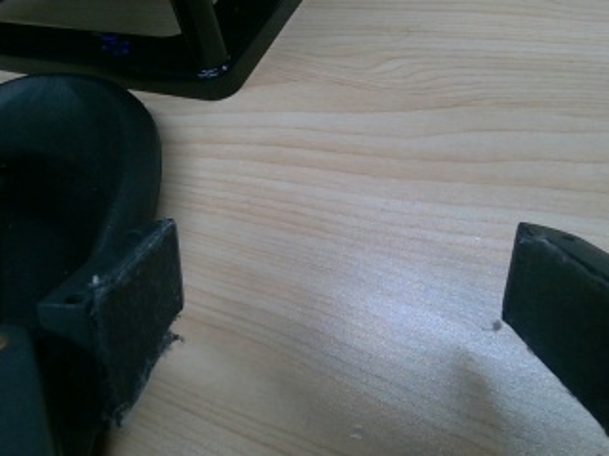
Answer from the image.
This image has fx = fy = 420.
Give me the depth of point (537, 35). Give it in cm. 19.4 centimeters
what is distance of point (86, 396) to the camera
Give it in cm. 6.7 centimeters
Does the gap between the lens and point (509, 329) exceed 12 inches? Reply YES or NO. NO
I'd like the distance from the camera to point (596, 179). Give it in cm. 14.3 centimeters
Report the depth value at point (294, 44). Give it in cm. 21.6 centimeters
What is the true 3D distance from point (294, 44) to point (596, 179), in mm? 152 millimeters
